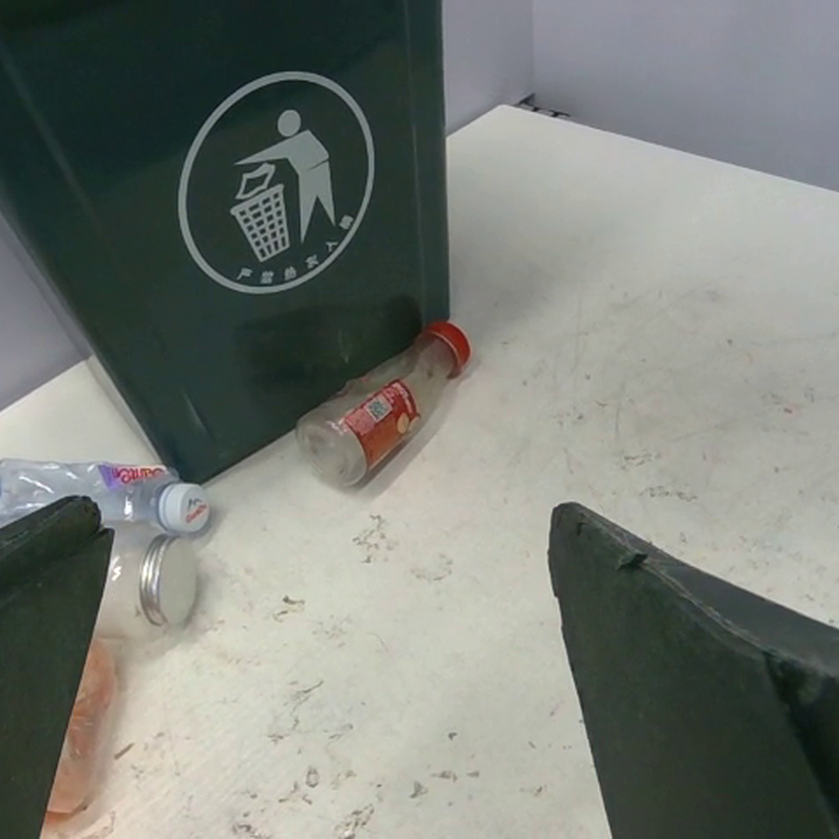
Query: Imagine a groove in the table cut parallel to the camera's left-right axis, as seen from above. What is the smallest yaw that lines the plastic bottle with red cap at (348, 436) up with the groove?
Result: 47°
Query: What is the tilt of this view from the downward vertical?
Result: 45°
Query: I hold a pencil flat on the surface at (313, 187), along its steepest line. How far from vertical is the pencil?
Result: 4°
